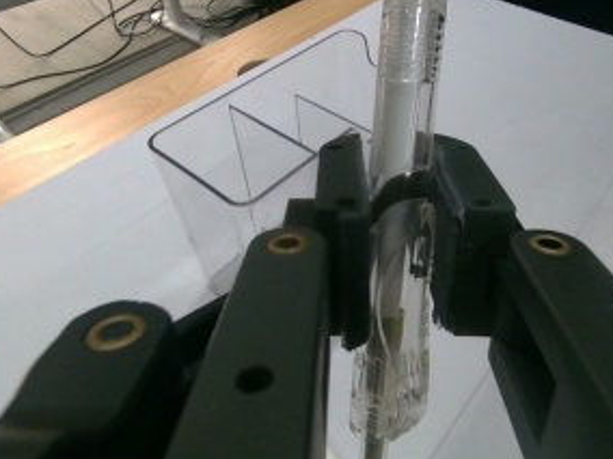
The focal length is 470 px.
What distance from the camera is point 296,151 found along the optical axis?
20.3 cm

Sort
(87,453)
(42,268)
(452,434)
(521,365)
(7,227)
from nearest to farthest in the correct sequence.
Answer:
(87,453)
(521,365)
(452,434)
(42,268)
(7,227)

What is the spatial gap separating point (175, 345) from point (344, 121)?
0.181 metres

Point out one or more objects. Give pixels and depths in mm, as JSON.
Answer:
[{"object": "pen", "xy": [402, 123], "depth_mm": 98}, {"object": "box", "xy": [244, 164], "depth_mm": 236}]

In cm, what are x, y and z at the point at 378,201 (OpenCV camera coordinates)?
(1.6, -0.6, 10.1)

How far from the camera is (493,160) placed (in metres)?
0.323

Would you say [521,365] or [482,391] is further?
[482,391]

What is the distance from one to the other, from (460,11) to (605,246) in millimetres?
324

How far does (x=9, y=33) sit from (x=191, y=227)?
2.083m

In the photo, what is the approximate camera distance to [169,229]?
0.301m

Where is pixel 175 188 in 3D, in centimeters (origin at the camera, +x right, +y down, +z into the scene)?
(-5.4, -1.7, 20.3)

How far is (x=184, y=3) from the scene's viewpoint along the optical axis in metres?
1.993

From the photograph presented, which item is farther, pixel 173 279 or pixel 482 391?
pixel 173 279

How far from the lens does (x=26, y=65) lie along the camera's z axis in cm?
171.5

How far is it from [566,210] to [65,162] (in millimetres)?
369

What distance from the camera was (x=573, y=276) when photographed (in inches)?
2.68

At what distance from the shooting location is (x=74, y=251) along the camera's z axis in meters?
0.295

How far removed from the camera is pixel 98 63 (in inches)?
67.08
